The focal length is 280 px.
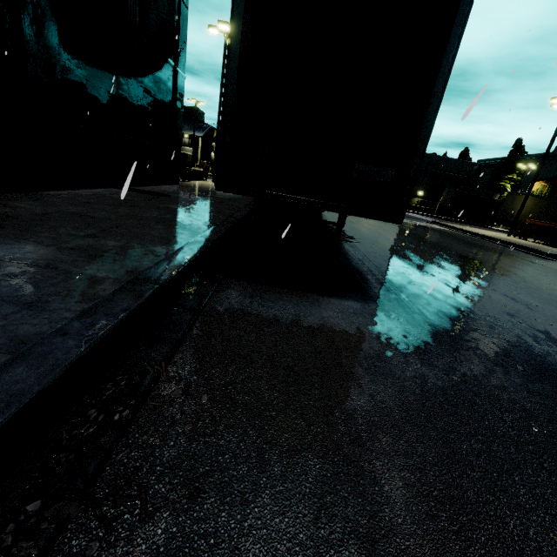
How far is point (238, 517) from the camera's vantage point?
4.25 feet

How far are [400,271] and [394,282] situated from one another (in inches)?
41.0

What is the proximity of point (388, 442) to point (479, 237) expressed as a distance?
888 inches

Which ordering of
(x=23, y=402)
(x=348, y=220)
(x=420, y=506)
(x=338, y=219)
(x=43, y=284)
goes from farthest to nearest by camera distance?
1. (x=348, y=220)
2. (x=338, y=219)
3. (x=43, y=284)
4. (x=420, y=506)
5. (x=23, y=402)

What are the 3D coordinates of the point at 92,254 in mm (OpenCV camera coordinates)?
(-2218, -286, 3324)

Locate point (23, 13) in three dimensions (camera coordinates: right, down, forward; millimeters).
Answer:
(-4919, -5103, 5363)

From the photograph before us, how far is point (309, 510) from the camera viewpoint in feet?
4.51

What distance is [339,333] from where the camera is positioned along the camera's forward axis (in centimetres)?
311

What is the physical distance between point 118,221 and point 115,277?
2712 mm

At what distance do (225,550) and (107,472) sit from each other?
2.24ft

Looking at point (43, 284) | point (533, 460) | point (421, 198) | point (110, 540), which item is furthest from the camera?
point (421, 198)

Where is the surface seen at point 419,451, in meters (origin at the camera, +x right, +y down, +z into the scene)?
(0.92, 1.13, 1.82)

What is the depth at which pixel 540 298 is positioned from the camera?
6215 mm

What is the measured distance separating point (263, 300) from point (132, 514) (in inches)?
98.7

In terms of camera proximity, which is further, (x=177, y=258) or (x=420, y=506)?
(x=177, y=258)

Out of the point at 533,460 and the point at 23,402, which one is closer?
the point at 23,402

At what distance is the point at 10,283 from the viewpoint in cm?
238

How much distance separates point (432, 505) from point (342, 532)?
0.57m

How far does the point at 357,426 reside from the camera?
193cm

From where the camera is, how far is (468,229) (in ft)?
75.8

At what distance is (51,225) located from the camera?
4.10 metres

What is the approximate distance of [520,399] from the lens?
254 cm

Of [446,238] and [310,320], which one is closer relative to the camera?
[310,320]
